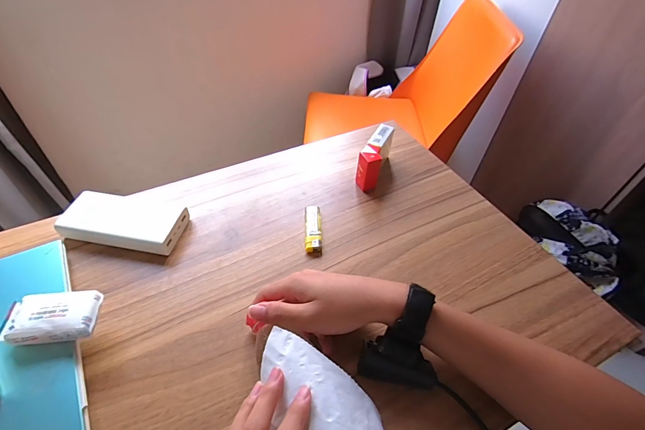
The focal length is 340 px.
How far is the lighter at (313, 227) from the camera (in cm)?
46.8
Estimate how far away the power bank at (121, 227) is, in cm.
46.4
